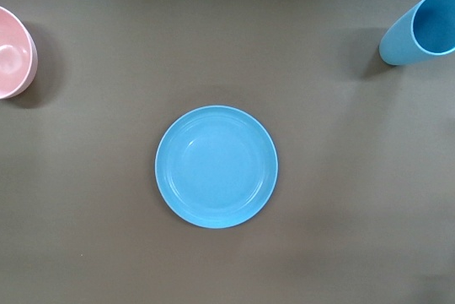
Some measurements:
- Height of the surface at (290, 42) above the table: 0.0 cm.
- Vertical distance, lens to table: 55.3 cm.
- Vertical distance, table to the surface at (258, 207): 1.7 cm.
